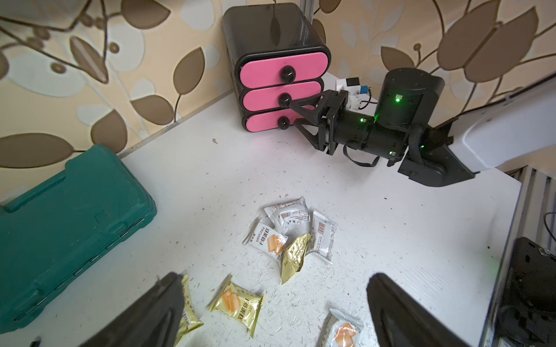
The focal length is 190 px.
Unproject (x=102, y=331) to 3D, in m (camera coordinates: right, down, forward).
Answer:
(-0.055, 0.047, 0.061)

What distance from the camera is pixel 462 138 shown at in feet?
0.739

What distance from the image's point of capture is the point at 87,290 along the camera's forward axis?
311 mm

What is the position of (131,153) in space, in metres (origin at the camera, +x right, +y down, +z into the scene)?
(-0.337, -0.042, 0.450)

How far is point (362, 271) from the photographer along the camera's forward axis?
34.5 centimetres

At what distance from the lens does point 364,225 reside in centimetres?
38.8

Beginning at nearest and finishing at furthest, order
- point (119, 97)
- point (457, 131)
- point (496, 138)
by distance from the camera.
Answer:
1. point (496, 138)
2. point (457, 131)
3. point (119, 97)

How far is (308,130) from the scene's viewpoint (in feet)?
1.363

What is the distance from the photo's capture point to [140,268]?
331mm

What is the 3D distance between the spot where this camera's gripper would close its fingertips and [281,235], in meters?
0.259

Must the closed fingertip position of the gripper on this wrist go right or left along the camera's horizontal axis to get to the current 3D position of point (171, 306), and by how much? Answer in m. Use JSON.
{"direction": "left", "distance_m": 0.047}

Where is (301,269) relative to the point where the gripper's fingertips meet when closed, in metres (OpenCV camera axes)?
(0.042, 0.110, 0.247)

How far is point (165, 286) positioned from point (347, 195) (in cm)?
39.3

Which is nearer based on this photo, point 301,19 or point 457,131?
point 457,131

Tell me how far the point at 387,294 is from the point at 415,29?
645mm

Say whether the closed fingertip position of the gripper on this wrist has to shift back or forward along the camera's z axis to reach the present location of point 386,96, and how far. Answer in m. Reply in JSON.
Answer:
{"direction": "forward", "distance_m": 0.168}

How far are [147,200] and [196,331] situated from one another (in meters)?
0.218

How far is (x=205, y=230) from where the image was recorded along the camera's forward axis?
0.369 m

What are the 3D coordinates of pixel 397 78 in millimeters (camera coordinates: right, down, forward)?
(157, -115, 253)

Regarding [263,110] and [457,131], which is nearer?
[457,131]

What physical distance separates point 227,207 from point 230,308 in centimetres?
16.4

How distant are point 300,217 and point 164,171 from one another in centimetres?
31.2

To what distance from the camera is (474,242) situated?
380 mm

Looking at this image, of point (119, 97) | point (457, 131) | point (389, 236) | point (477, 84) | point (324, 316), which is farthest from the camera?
point (477, 84)

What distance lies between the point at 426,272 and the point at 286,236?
259 millimetres

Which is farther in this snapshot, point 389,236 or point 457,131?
point 389,236

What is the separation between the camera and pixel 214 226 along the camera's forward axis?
373 mm
